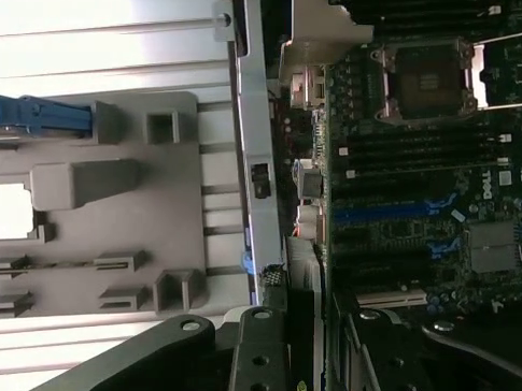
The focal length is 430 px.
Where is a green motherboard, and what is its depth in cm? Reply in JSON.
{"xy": [452, 200], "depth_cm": 39.2}
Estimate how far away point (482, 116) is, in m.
0.39
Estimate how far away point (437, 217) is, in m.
0.39
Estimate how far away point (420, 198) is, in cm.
39.2
